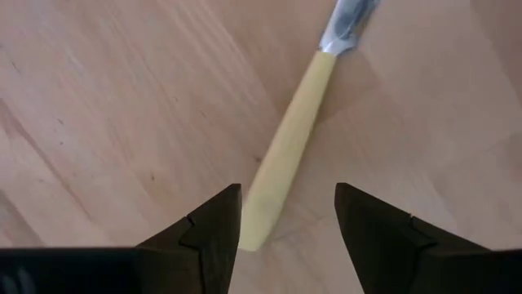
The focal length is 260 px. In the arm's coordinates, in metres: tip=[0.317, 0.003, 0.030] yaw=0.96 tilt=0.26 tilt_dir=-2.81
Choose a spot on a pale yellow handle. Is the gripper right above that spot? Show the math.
Pale yellow handle: at (280, 164)
Going straight down, the gripper lands at: (294, 172)
Offset right in the picture: about -0.008 m
Offset up in the picture: about 0.004 m
Picture right, in the arm's axes = (cos(yaw), sin(yaw)) = (cos(0.96), sin(0.96)) = (0.574, 0.819)
Picture up, in the arm's axes = (-sin(yaw), cos(yaw)) = (-0.819, 0.574)
Move = offset right * picture right + offset up * picture up = -0.008 * (0.574, 0.819) + 0.004 * (-0.819, 0.574) = (-0.008, -0.004) m
Goal = tip + move = (0.317, 0.003) + (-0.008, -0.004) = (0.309, -0.001) m
Distance to move = sqrt((-0.008)^2 + (-0.004)^2) = 0.009 m
Lined up (within 0.02 m)? 0.009 < 0.02, so yes
